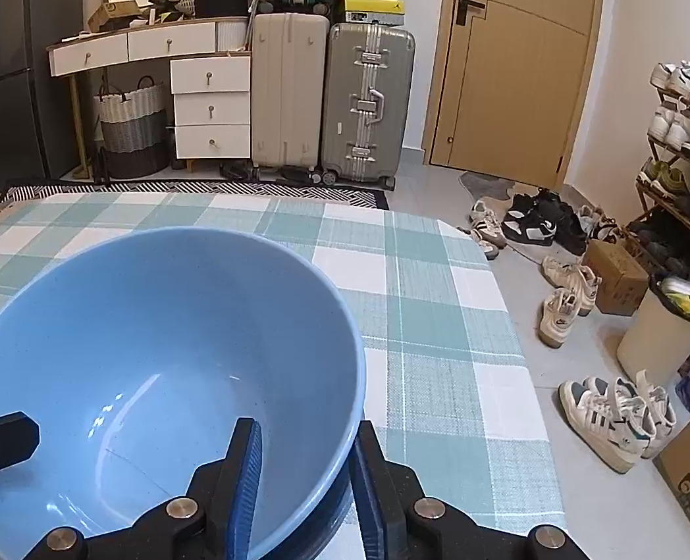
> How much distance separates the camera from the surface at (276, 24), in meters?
1.6
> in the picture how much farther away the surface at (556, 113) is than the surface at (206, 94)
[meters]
0.8
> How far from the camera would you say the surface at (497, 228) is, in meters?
1.8
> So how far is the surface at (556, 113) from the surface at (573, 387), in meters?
2.4
